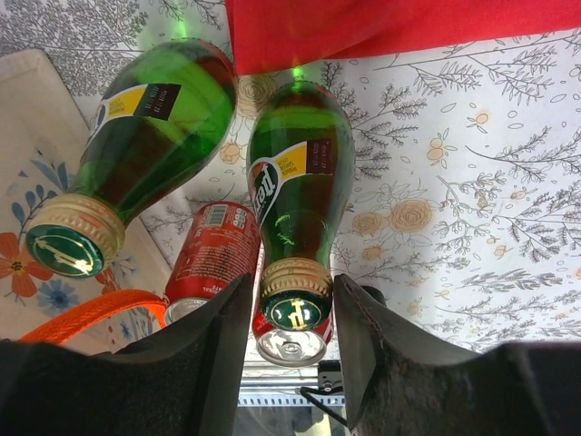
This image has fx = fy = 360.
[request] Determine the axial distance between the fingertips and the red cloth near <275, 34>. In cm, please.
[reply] The red cloth: 15.9 cm.
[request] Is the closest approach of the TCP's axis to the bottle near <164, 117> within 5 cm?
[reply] No.
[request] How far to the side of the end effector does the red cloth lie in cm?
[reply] 1.2 cm left or so.
